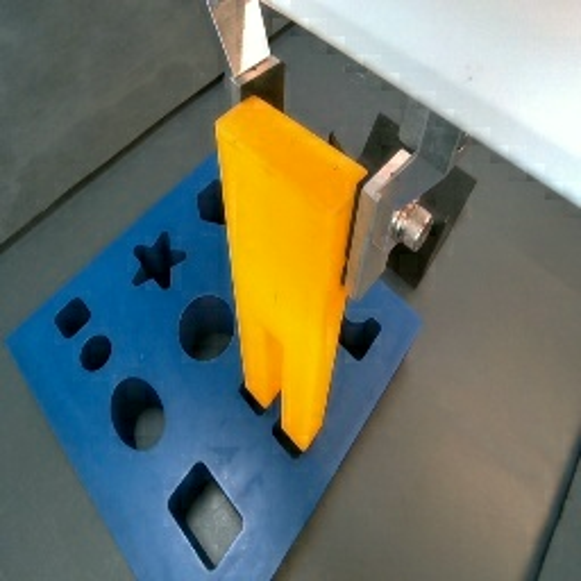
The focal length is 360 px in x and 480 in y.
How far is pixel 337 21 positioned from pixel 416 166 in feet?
0.126

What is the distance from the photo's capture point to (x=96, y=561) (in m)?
0.250

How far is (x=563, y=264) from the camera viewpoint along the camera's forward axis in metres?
0.362

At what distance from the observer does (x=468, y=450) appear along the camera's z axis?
0.934 ft

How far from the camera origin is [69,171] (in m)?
0.383

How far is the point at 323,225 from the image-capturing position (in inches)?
4.33

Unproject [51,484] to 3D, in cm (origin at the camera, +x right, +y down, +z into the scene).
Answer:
(-17.9, 11.0, 27.0)

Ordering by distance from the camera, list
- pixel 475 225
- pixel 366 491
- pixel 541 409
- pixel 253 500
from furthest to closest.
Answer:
pixel 475 225
pixel 541 409
pixel 366 491
pixel 253 500

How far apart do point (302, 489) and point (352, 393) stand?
0.061m

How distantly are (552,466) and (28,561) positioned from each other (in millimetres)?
398

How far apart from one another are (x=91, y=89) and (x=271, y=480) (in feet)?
1.203

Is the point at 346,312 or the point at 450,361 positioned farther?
the point at 450,361

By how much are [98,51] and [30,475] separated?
1.081 ft

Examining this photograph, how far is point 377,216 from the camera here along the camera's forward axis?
0.350ft

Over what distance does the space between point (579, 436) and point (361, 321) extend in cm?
19.8

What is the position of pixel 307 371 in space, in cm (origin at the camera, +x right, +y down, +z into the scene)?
(1.1, 2.7, 16.3)

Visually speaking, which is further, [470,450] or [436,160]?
[470,450]

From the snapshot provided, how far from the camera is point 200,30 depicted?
1.479 ft

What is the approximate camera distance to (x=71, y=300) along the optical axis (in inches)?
11.01

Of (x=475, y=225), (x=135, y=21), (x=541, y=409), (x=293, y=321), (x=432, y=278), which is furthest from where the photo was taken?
(x=135, y=21)

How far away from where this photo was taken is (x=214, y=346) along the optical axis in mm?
317

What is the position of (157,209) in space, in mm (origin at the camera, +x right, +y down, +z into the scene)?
(-113, -56, 318)
